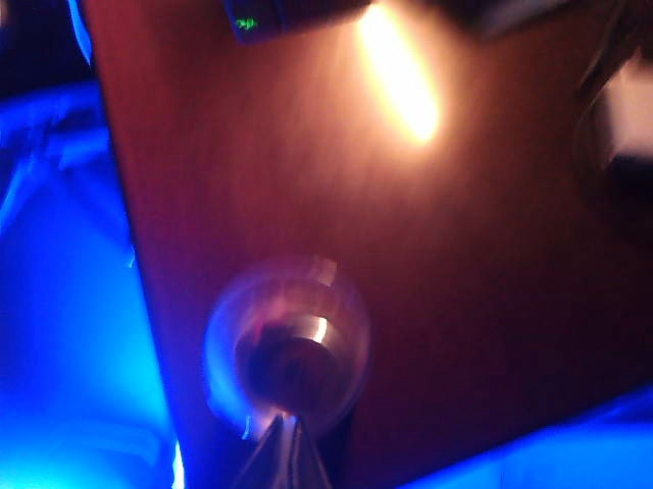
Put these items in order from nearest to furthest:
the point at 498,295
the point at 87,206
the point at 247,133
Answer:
the point at 498,295
the point at 247,133
the point at 87,206

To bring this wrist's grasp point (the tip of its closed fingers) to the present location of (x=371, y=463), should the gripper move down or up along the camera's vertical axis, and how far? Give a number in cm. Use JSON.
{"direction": "down", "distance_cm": 9.3}

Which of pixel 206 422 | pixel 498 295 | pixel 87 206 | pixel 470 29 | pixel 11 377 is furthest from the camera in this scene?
pixel 87 206

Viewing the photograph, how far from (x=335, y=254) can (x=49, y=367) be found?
100.4cm

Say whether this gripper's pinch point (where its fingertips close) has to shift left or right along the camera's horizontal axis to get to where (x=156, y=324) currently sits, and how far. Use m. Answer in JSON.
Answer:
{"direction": "left", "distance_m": 0.108}

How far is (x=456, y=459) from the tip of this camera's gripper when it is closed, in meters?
0.22

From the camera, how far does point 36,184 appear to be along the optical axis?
111.7 centimetres

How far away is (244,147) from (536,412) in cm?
28.1

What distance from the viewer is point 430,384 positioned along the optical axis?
0.29 meters

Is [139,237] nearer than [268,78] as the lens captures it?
Yes

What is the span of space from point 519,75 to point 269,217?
0.834 ft

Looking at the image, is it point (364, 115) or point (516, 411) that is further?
point (364, 115)

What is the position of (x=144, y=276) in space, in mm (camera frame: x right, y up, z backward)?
(-131, -23, -324)

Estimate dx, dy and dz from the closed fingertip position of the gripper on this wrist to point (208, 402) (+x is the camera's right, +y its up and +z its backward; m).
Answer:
(-0.068, -0.062, -0.193)

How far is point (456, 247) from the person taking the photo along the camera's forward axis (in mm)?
336

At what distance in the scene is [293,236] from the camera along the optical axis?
13.34 inches

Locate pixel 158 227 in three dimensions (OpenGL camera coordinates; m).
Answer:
(-0.127, 0.011, -0.340)

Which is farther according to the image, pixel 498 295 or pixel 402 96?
pixel 402 96

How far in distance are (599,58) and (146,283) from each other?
42.1 centimetres

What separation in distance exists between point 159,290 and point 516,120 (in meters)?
0.31

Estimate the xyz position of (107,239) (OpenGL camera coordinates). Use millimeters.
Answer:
(-565, 8, -1172)

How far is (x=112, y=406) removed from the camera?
1016 millimetres

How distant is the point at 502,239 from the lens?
0.34 meters

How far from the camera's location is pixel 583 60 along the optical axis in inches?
16.41

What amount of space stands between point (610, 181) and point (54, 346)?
1.15m

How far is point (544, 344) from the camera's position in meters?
0.31

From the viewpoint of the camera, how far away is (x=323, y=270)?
0.33 meters
